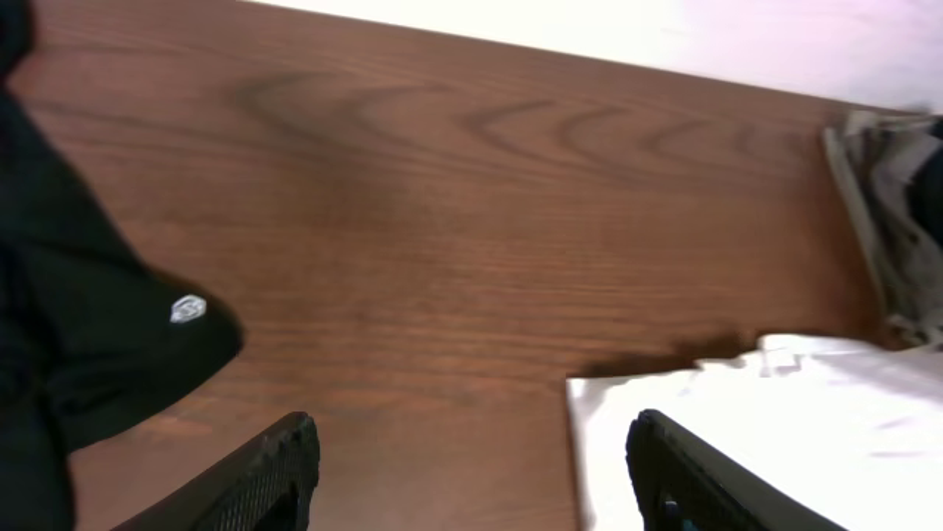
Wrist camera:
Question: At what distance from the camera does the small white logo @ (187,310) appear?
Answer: 303 mm or so.

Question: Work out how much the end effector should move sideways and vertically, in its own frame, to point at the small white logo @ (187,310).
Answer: It's 183 mm to the left and 86 mm down in the gripper's frame.

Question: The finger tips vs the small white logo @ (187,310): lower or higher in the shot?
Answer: In the shot, the finger tips appear lower than the small white logo @ (187,310).

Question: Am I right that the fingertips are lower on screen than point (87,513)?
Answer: No.

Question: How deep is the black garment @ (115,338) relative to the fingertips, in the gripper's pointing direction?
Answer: Something like 170 mm.

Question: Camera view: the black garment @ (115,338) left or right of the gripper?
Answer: Left.

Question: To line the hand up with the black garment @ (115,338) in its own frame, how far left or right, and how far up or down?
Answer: The sideways and vertical offset from the gripper's axis to the black garment @ (115,338) is 220 mm to the left and 95 mm down.

